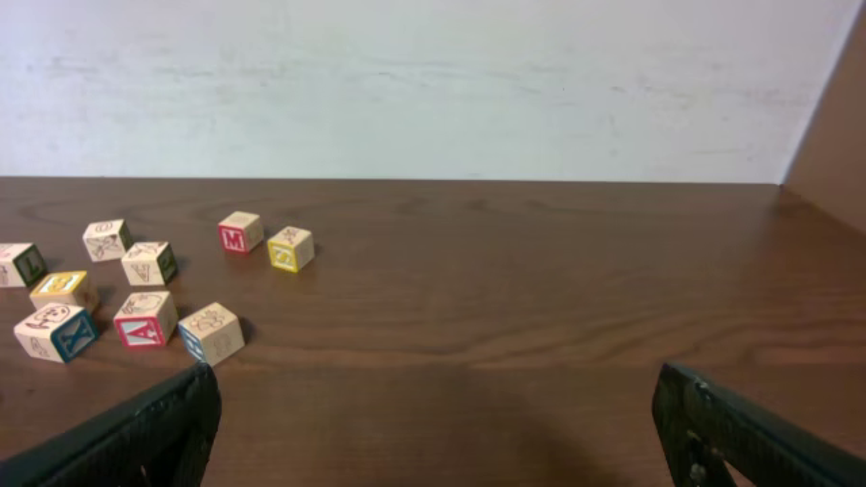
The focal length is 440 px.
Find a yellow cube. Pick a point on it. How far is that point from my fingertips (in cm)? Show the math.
Where the fingertips would meet: at (428, 402), depth ≈ 9.5 cm
Yellow cube: at (290, 244), depth ≈ 40.7 cm
Forward = object depth − fingertip depth = 40.7 − 9.5 = 31.2 cm
Right of the fingertips ≈ -12.8 cm
Down from the fingertips ≈ -3.2 cm
Straight-line distance = √(forward² + right² + down²) = √(31.2² + (-12.8)² + (-3.2)²) = 33.9 cm
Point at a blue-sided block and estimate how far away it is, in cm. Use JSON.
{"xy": [73, 337], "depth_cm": 31.3}
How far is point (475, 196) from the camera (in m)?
0.574
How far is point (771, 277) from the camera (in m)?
0.436
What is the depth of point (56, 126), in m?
0.545
